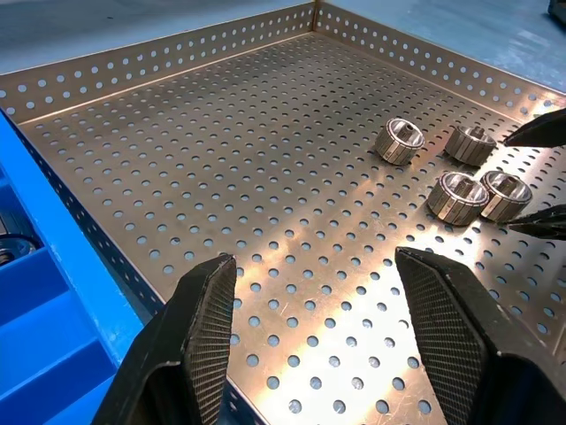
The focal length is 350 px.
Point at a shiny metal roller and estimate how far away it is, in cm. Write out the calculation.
Location: (509, 192)
Endpoints: (506, 173), (506, 220)
Size in the image = 220 - 173 = 47 px
Real size ≈ 3.7 cm
Depth = focal length * real size / size in the image = 350 * 3.7 / 47 = 27.6 cm
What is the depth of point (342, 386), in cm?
17.0
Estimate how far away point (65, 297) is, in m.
0.18
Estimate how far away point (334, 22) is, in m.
0.47
